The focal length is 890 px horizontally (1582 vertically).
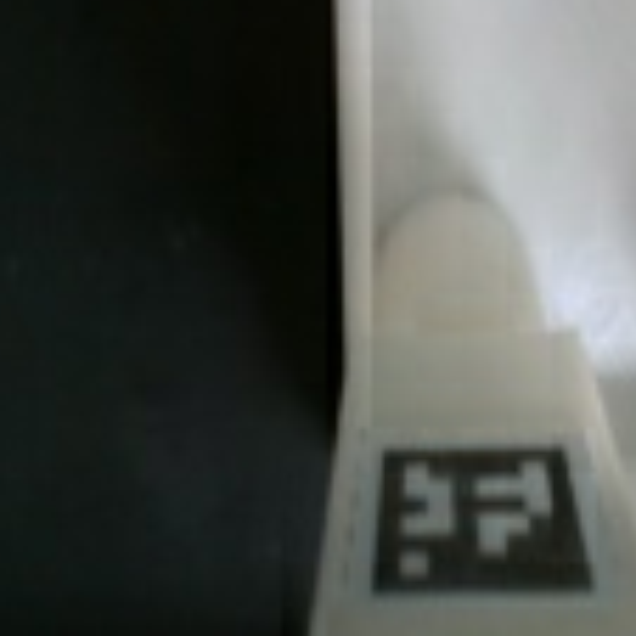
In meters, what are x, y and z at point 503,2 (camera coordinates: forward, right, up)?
(0.142, 0.030, 0.029)

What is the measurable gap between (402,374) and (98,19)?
6.9 cm

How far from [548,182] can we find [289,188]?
0.143 feet

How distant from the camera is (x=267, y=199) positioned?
15.1cm

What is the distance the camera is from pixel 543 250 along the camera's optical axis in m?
0.150

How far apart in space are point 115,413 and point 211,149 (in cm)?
3.3

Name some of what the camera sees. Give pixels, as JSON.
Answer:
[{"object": "upright chair block", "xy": [492, 599]}]

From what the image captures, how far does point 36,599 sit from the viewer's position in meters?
0.171

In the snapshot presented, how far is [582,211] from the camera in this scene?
0.487 ft

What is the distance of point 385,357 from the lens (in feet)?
0.343

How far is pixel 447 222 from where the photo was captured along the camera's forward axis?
144 millimetres

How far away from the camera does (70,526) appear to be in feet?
0.548

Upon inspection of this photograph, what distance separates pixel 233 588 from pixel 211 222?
0.041m

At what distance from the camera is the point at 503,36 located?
0.468 ft

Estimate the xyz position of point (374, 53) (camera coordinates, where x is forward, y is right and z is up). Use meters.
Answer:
(0.145, 0.009, 0.024)
